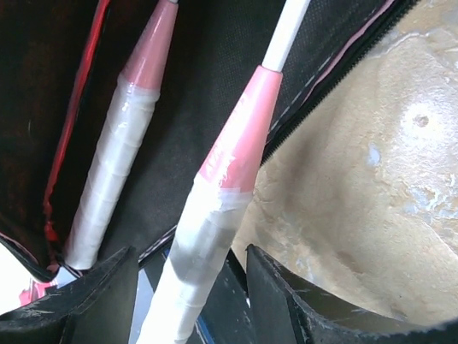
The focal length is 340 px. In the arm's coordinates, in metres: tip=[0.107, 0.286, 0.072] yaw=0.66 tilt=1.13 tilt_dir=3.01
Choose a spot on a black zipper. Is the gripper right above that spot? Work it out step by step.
Black zipper: at (385, 23)
Where the gripper would land: (190, 251)
Error right in the image ~ 0.046 m
Error up in the image ~ 0.092 m
Image right, in the arm's axes = (cos(yaw), sin(yaw)) = (cos(0.66), sin(0.66)) = (0.790, 0.613)
Image up, in the arm's axes = (-sin(yaw), cos(yaw)) = (-0.613, 0.790)
Move = error right * image right + error up * image up = 0.046 * (0.790, 0.613) + 0.092 * (-0.613, 0.790) = (-0.020, 0.101) m
Goal = tip + move = (0.107, 0.286) + (-0.020, 0.101) = (0.087, 0.387) m
Distance to move = sqrt((-0.020)**2 + 0.101**2) = 0.103 m
Lined up (within 0.02 m)? 0.103 >= 0.02, so no
